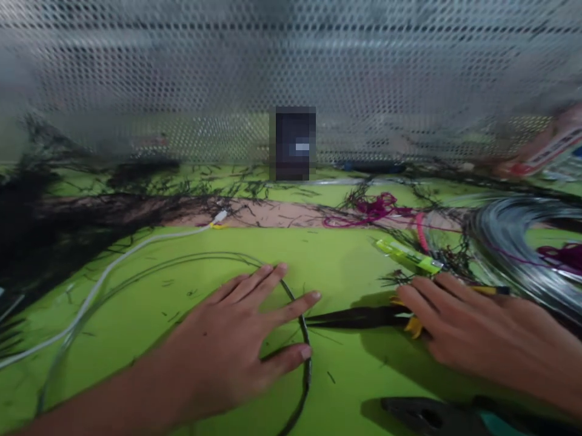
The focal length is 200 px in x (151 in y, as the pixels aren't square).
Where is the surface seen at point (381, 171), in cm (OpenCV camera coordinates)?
(20.8, -14.6, 49.2)

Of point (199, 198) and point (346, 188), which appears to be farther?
point (346, 188)

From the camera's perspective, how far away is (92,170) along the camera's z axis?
41.0 centimetres

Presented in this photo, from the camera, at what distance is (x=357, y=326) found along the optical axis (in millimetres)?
211

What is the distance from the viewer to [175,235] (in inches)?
11.11

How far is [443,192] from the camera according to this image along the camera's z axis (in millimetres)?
447

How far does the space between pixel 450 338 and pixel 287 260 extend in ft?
0.566

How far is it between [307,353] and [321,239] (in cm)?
17.6

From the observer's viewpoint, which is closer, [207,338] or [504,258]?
[207,338]

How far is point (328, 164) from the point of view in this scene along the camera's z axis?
0.510 m

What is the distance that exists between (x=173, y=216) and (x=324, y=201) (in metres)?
0.276

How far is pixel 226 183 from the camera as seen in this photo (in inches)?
16.06

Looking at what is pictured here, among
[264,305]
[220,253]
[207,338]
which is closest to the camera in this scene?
[207,338]

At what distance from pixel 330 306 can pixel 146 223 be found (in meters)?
0.314

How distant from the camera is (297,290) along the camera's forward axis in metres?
0.239

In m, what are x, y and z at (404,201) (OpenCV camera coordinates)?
(0.212, -0.041, 0.404)

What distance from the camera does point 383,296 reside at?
0.244 m

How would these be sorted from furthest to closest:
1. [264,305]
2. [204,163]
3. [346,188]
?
[204,163]
[346,188]
[264,305]

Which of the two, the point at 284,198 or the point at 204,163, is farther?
the point at 204,163

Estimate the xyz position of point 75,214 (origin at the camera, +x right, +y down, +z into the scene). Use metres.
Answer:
(-0.353, -0.008, 0.283)

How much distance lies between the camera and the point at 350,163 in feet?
1.622

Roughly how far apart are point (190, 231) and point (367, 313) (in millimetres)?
271

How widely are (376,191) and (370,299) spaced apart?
0.279 metres
